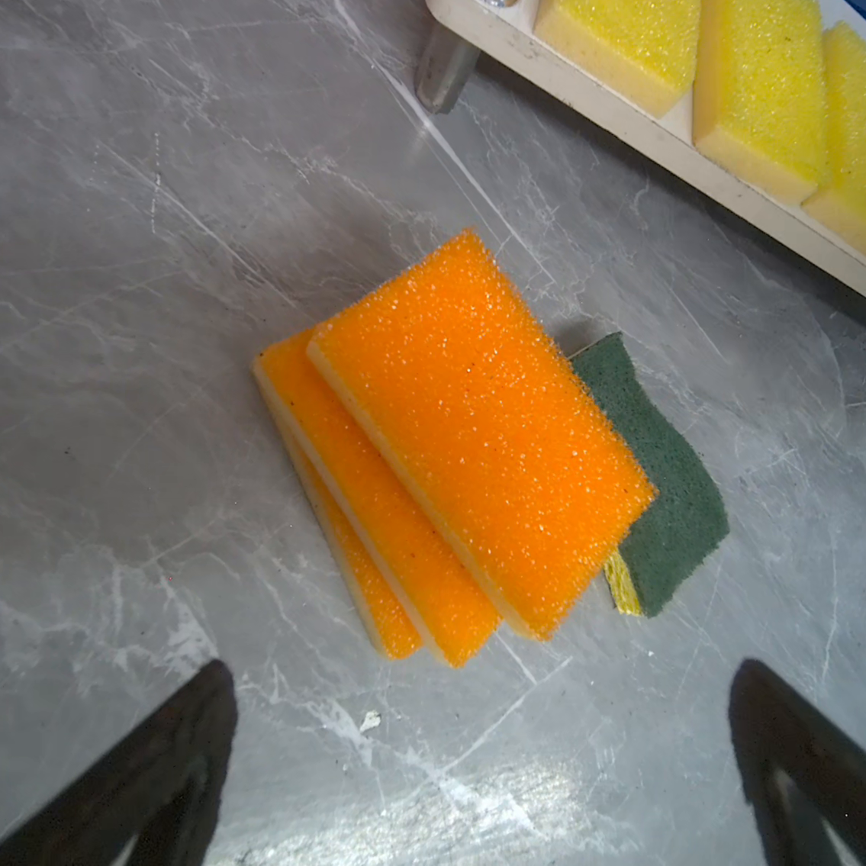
(1) For someone standing across from the camera and looking straight back at it, is the green-topped sponge at pixel (x=679, y=530) to the right or left of the orange-topped sponge at pixel (x=439, y=362)?
Solution: left
(2) From the camera's view, does putting your hand on the left side of the yellow sponge at pixel (x=622, y=2) and pushing move the yellow sponge at pixel (x=622, y=2) toward the orange-topped sponge at pixel (x=439, y=362)?
Solution: no
(3) In pixel coordinates where y counts downward from the top row, which of the yellow sponge at pixel (x=622, y=2) or the green-topped sponge at pixel (x=679, y=530) has the smaller y value?
Solution: the yellow sponge
(4) If a depth cutoff kept only the closer of the green-topped sponge at pixel (x=679, y=530) and the orange-topped sponge at pixel (x=439, y=362), would the green-topped sponge at pixel (x=679, y=530) be cut out?
Solution: yes
(5) Which of the orange-topped sponge at pixel (x=439, y=362) or the yellow sponge at pixel (x=622, y=2) sits with a smaller gap to the image's upper border?
Solution: the yellow sponge
